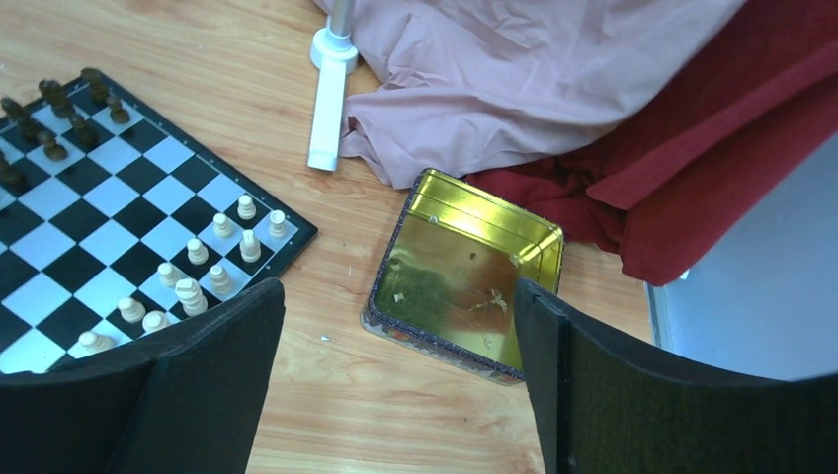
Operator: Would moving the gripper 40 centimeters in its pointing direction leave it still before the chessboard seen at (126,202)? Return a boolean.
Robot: false
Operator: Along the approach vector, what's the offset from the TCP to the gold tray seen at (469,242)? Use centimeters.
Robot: 21.9
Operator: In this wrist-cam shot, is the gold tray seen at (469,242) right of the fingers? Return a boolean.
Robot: true
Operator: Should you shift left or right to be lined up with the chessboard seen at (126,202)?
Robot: left
